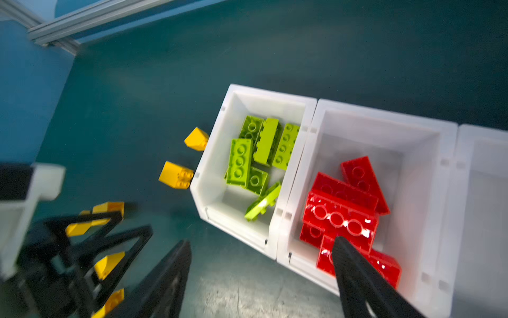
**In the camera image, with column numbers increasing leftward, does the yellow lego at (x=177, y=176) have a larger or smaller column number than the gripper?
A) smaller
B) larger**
B

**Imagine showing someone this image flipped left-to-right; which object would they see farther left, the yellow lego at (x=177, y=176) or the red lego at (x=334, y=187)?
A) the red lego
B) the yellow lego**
A

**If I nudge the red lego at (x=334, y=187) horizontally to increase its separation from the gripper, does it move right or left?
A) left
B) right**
B

